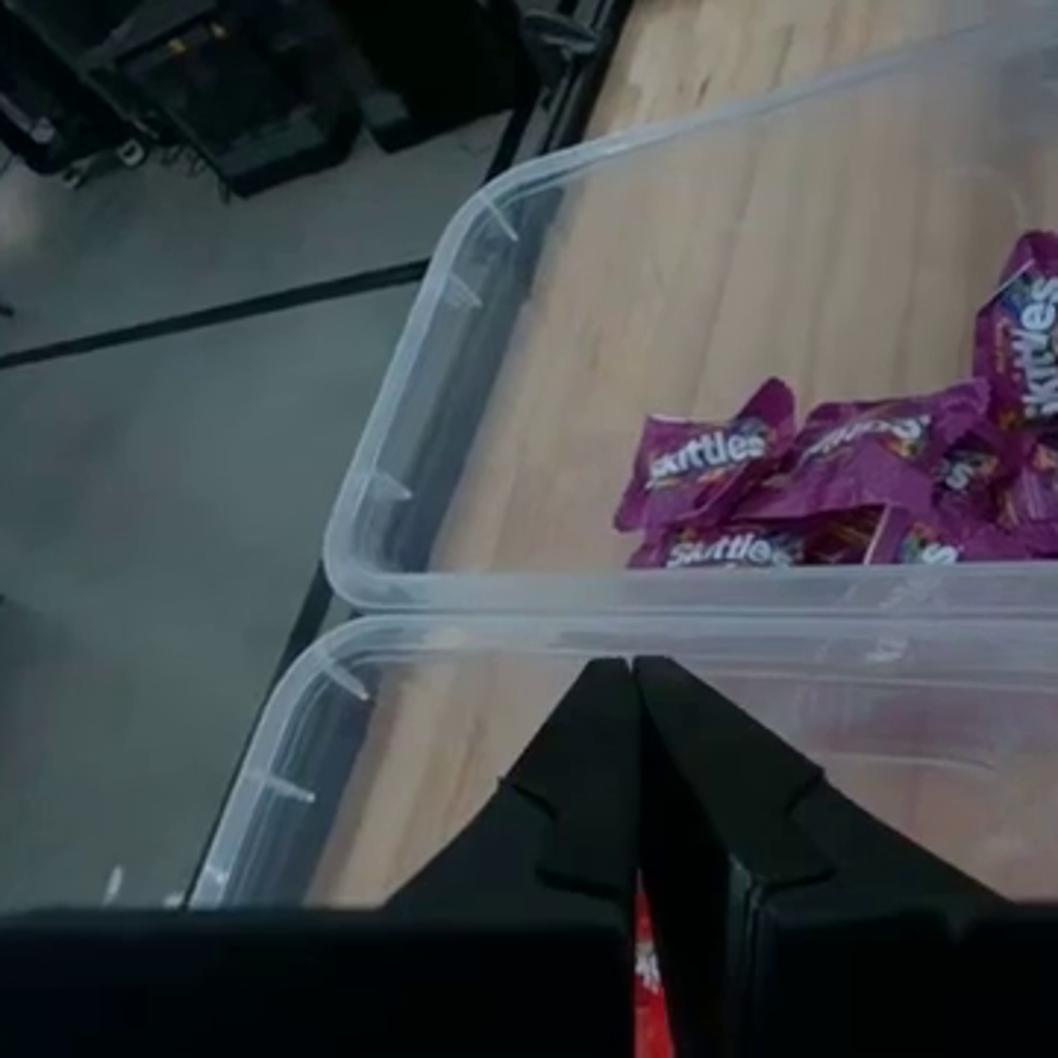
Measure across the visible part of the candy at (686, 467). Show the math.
Physical size ~ 6.9 cm
Edge pixels: (630, 486), (789, 435)
Size in pixels = sqrt((789 - 630)**2 + (486 - 435)**2) = 167 px
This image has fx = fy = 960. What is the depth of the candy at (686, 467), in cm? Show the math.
Distance from the camera = focal length * physical size / size in pixels = 960 * 6.9 / 167 = 39.7 cm
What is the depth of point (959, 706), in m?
0.322
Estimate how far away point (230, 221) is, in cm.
294.4
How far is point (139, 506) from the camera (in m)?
2.350
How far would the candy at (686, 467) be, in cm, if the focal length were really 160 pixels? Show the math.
Distance from the camera = focal length * physical size / size in pixels = 160 * 6.9 / 167 = 6.6 cm
